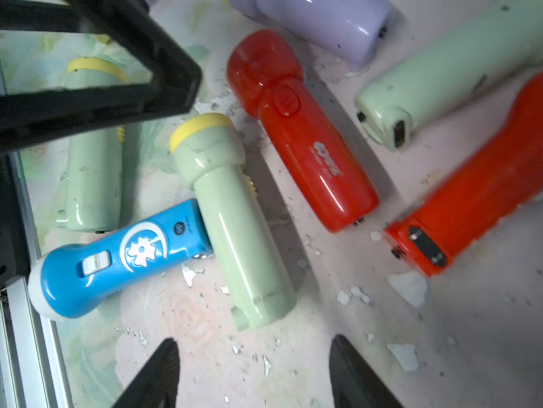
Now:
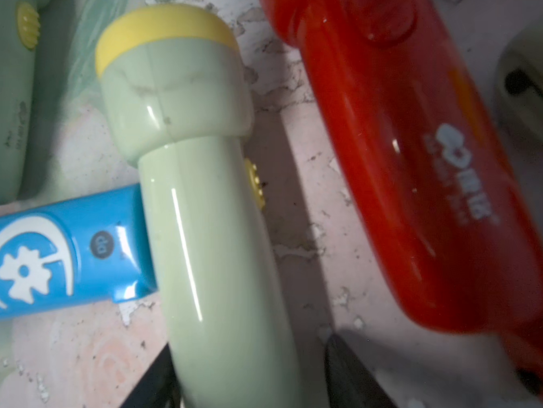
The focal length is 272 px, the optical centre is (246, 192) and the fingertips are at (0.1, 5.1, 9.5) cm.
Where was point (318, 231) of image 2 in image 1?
[289, 208]
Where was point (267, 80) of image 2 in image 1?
[250, 136]
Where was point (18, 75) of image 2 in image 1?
[117, 158]
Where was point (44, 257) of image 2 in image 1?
[151, 240]
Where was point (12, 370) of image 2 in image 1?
[122, 332]
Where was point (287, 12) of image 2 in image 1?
[251, 105]
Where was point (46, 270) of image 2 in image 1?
[153, 246]
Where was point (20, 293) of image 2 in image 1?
[140, 261]
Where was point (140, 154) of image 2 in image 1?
[194, 181]
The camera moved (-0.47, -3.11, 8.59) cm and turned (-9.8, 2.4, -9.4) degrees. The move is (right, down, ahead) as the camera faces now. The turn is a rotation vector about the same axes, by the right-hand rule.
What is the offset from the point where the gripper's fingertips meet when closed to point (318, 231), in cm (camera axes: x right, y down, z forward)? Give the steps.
In image 1: (289, 208)
Lens distortion: small
Without the rotation = (289, 208) rotated by (9.8, -2.4, 9.4) degrees = (278, 167)
Disparity in y = 167 − 231 = -64 px
Pixels from centre = 167 − 192 = -25 px
Depth = (focal length × move down − pixels from centre × move ahead) ÷ disparity = (272 × (-3.11) − (-25) × 8.59) ÷ (-64) = (-845.92 − (-214.75)) ÷ (-64) = -631.17 ÷ (-64) = 9.9 cm
Right of the camera = (x − centre x) × depth ÷ focal length = (318 − 246) × 9.9 ÷ 272 = 2.6 cm
Down from the camera = (y − centre y) × depth ÷ focal length = (231 − 192) × 9.9 ÷ 272 = 1.4 cm
Offset = (right, down, depth) − fingertips = (2.6, 1.4, 9.9) − (0.1, 5.1, 9.5) = (2.5, -3.7, 0.4) cm
Between the fingers? no
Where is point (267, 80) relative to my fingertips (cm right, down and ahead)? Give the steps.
In image 1: (250, 136)
Lens distortion: small, but non-square pixels can throw off triangulation
Depth by eye ≈ 11.0 cm
Right of the camera ≈ 0.9 cm
Down from the camera ≈ -4.2 cm
Offset = (right, down, depth) − fingertips = (0.9, -4.2, 11.0) − (0.1, 5.1, 9.5) = (0.8, -9.3, 1.5) cm
Between the fingers? no
